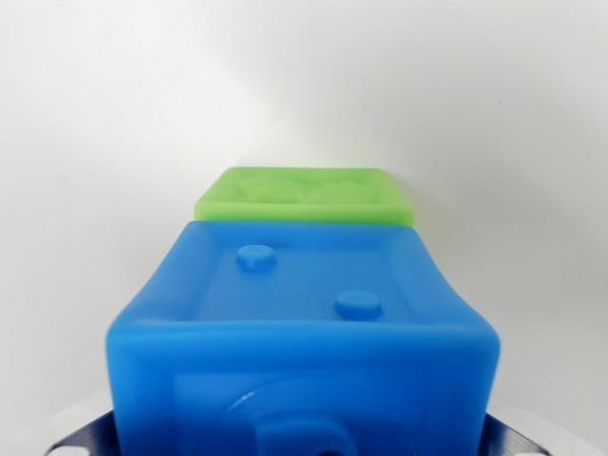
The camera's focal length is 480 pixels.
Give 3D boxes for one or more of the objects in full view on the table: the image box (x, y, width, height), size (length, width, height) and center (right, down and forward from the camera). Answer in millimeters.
1. green plastic block: [195, 167, 219, 59], [51, 7, 54], [1, -11, 138] mm

